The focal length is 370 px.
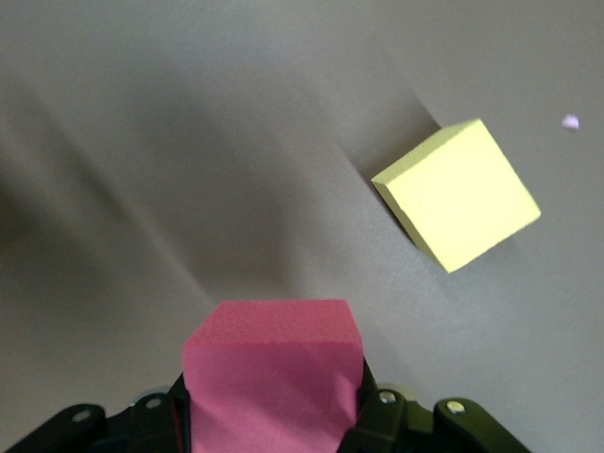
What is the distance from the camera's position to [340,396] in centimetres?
11.5

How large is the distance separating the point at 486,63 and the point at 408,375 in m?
0.223

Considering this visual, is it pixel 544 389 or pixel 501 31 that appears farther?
pixel 544 389

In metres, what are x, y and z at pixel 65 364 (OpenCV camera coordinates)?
(-0.186, 0.107, 0.282)

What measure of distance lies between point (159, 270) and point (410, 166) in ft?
0.615

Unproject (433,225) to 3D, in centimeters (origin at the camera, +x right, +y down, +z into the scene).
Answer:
(7.0, -0.2, 19.9)

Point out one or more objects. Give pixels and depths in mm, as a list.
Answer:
- pink block [274, 369]: 115 mm
- yellow block [457, 193]: 195 mm

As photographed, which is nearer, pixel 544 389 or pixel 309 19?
pixel 309 19

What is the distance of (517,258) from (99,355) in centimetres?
31.8

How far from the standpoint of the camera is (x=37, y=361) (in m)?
0.283

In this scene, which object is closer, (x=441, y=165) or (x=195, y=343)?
(x=195, y=343)

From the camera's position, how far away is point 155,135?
248 mm

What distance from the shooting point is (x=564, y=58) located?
0.230m

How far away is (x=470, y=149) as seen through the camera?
0.627 feet

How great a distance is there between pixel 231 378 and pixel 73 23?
255 mm

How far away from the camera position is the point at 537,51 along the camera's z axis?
0.230 meters

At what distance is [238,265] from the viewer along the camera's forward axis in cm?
26.3

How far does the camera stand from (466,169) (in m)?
0.193
